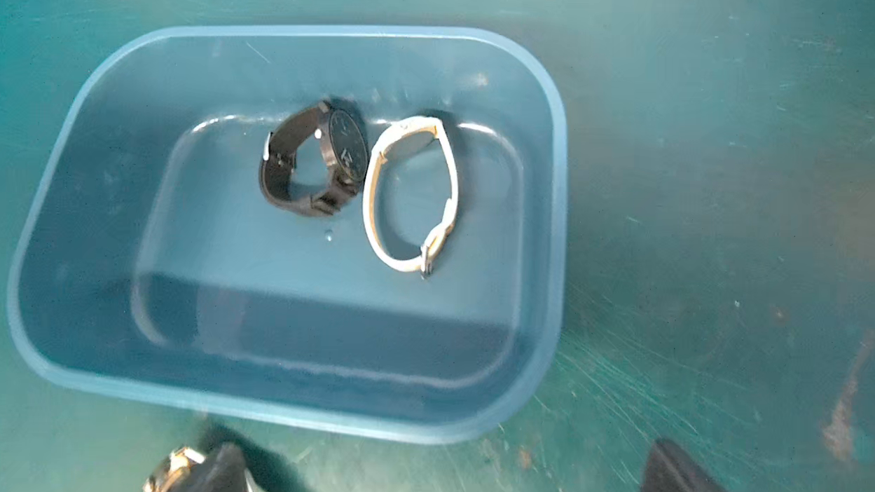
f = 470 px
Q: Nudging the blue-grey storage box at (187, 296) so it sits further from the image's vertical centre line means moving it which way, left or right?
A: left
Q: If you kept only the pixel columns with index below width / 2, would the part of the blue-grey storage box at (187, 296) still be visible?
A: yes
